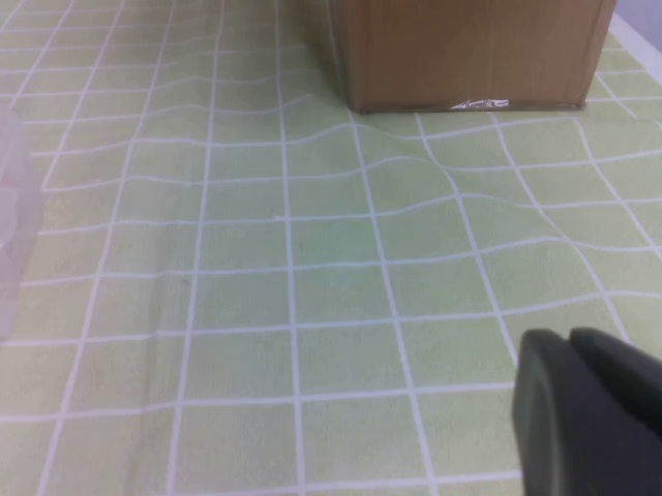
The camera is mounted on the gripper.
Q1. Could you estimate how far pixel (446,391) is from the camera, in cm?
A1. 25.7

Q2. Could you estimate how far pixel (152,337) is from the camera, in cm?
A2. 28.4

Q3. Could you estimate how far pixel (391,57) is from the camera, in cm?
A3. 39.8

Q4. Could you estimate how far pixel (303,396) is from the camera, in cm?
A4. 25.7

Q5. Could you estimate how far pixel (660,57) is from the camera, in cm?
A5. 48.0

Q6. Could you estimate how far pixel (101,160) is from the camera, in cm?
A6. 39.0

